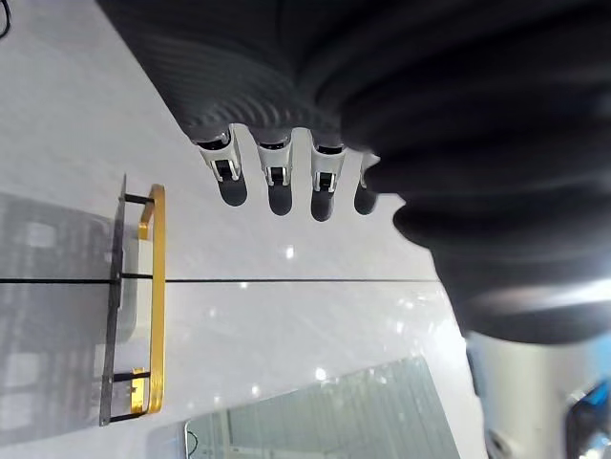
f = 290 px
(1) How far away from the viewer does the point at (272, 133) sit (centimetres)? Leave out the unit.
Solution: 11.4
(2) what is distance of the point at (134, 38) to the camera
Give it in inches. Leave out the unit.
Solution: 2.4
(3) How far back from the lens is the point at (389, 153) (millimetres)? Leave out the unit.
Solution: 66
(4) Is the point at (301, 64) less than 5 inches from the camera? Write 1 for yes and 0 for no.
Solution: 1
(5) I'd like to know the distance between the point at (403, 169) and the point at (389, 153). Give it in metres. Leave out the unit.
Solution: 0.005
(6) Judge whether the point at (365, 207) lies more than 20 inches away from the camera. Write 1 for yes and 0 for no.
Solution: 0
